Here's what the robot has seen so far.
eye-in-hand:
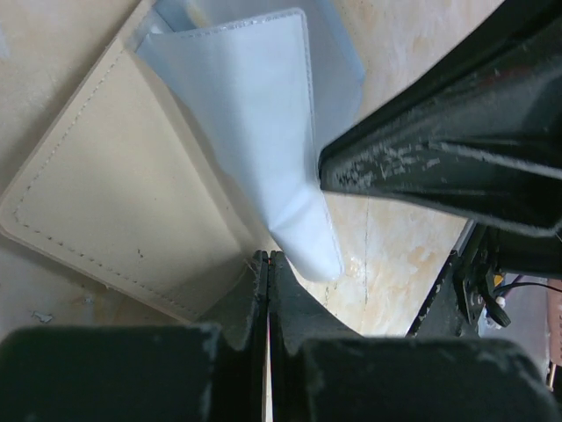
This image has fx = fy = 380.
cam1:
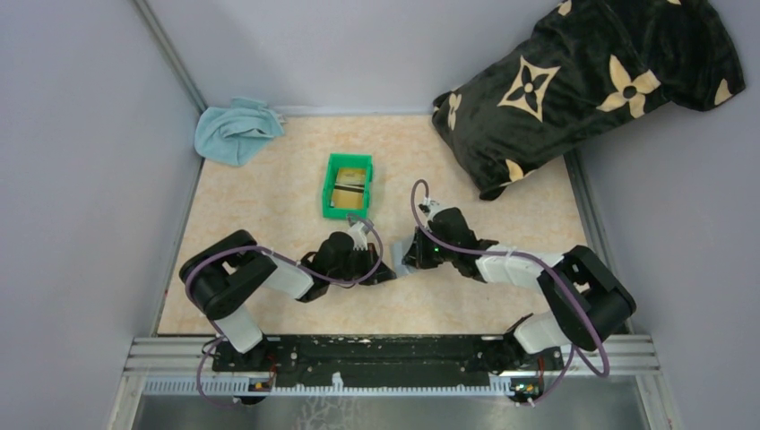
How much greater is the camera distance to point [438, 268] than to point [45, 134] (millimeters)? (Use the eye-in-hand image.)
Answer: 219 mm
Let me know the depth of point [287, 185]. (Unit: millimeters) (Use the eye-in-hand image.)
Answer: 140 mm
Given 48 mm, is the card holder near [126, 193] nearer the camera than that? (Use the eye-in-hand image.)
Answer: no
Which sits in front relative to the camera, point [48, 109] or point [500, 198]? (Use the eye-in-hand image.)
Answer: point [48, 109]
